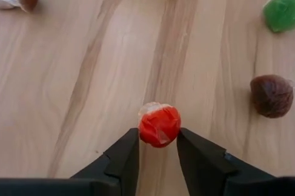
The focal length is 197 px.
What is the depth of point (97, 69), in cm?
13.5
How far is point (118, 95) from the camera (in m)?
0.131
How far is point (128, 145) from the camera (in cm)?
8.3
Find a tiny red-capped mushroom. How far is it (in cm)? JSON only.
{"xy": [158, 124], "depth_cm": 9.6}
